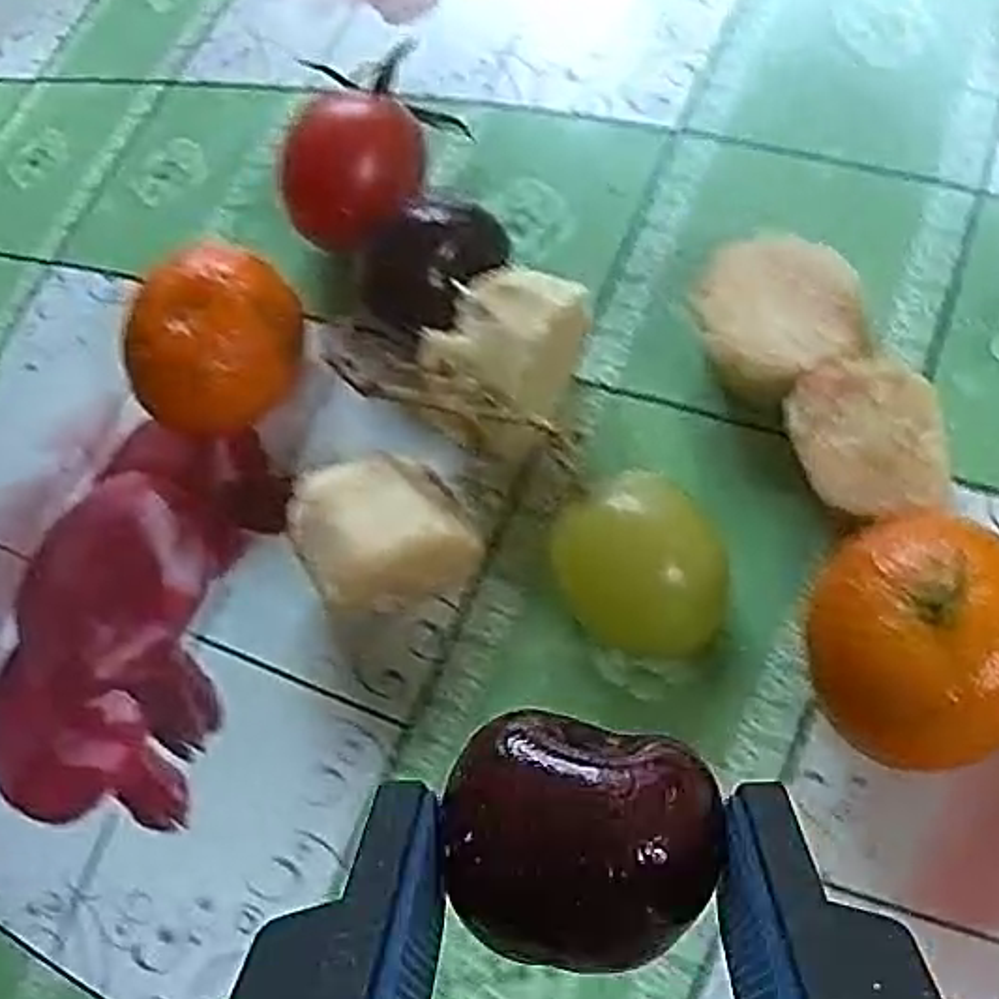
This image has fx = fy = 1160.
Left/right direction to push the dark round fruit seen at x=439, y=240 to the green grape: right.
Along the image's vertical axis, the dark round fruit seen at x=439, y=240 is displaced from the green grape in this direction: up.
